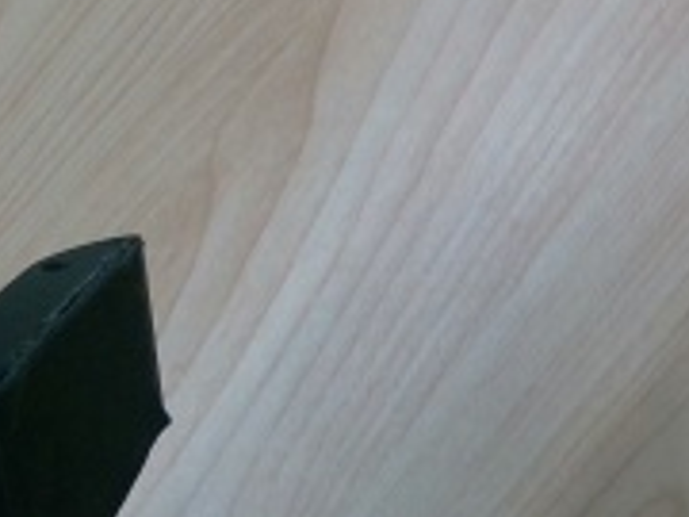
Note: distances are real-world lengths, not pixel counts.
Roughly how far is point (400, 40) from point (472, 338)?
0.077 meters

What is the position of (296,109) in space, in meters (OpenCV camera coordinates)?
(-0.011, -0.035, 0.203)

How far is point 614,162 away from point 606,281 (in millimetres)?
26

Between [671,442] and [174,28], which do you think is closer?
[671,442]

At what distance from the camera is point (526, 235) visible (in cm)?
17.0

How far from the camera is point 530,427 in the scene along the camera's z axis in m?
0.155

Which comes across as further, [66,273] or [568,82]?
[568,82]

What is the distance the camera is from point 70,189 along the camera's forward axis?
219 mm

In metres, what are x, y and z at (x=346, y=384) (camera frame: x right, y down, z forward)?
(0.001, 0.026, 0.172)

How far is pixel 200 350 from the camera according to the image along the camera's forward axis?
0.187 metres

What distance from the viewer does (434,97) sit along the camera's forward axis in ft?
0.625

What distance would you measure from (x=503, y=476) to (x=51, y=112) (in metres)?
0.156

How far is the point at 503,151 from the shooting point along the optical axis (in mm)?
179

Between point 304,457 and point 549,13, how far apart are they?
0.112 metres

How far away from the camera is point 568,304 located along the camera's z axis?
16.1 centimetres

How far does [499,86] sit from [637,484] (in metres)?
0.091

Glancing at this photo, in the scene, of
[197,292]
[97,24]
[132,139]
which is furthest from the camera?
[97,24]

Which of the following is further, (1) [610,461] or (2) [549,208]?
(2) [549,208]

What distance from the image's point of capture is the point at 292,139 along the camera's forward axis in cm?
20.0

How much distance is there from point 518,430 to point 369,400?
1.23 inches

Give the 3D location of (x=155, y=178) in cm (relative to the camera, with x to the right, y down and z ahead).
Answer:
(-4.6, -1.9, 21.0)

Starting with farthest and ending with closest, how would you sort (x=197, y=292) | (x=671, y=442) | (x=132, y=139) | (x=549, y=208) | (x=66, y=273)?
(x=132, y=139) → (x=197, y=292) → (x=549, y=208) → (x=671, y=442) → (x=66, y=273)

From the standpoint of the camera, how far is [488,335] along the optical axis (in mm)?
165
